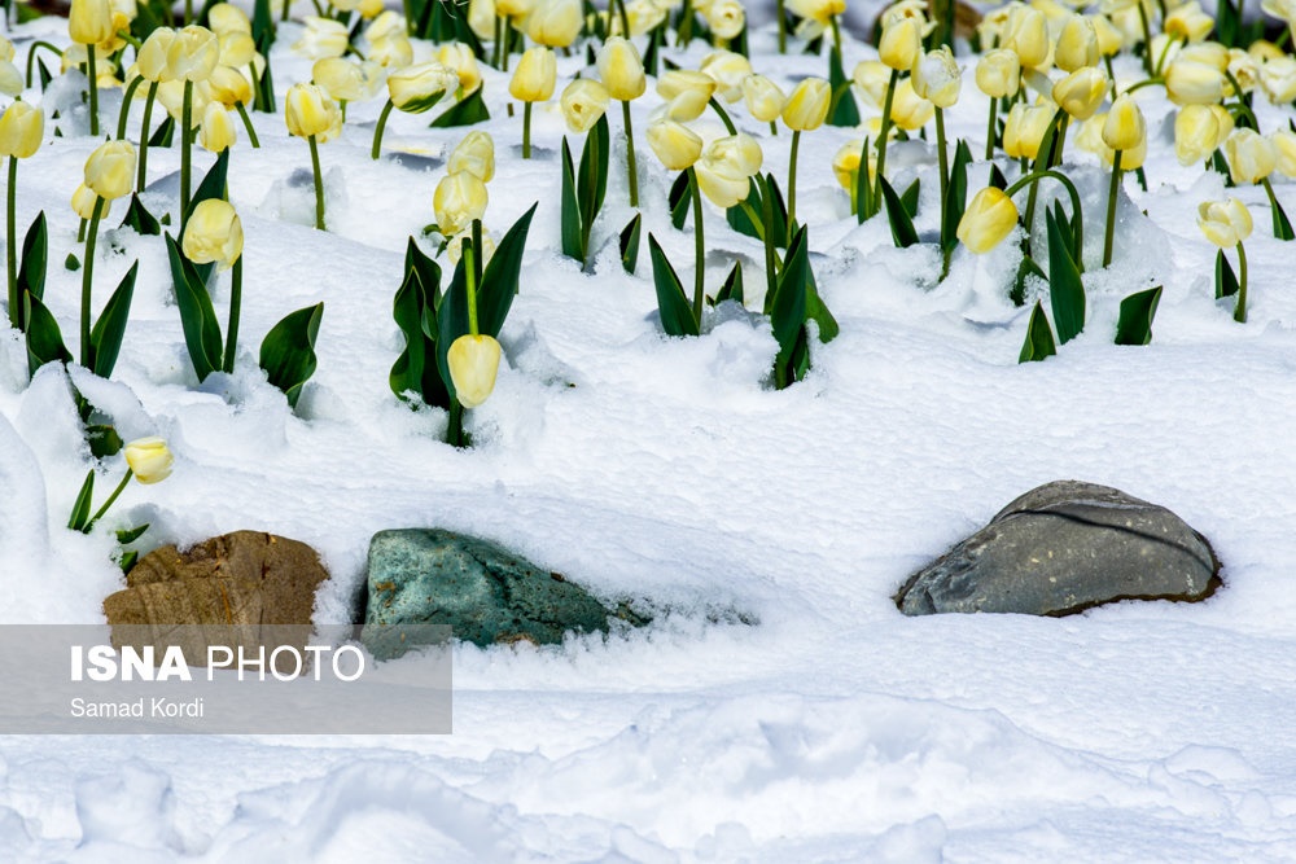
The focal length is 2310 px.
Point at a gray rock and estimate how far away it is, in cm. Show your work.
Pixel: (1067, 556)
Edge pixels: (896, 595), (1204, 540)
Apparent size = √((1204 - 896)² + (595 - 540)²) = 313 px
True size ≈ 28.7 cm
Depth = focal length × true size / apparent size = 2310 × 28.7 / 313 = 211.8 cm
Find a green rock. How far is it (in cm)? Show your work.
Pixel: (467, 593)
Edge pixels: (368, 580), (617, 614)
Apparent size = √((617 - 368)² + (614 - 580)²) = 251 px
True size ≈ 22.1 cm
Depth = focal length × true size / apparent size = 2310 × 22.1 / 251 = 203.4 cm
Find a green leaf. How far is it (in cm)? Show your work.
Pixel: (195, 314)
Edge pixels: (170, 235), (211, 372)
Apparent size = √((211 - 170)² + (372 - 235)²) = 143 px
True size ≈ 13.8 cm
Depth = focal length × true size / apparent size = 2310 × 13.8 / 143 = 222.9 cm
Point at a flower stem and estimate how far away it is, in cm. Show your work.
Pixel: (90, 281)
Edge pixels: (83, 365), (95, 196)
Apparent size = √((95 - 83)² + (365 - 196)²) = 169 px
True size ≈ 16.1 cm
Depth = focal length × true size / apparent size = 2310 × 16.1 / 169 = 220.1 cm
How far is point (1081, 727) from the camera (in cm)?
186.3
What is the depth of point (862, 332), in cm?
248.7
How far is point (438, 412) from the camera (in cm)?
230.7
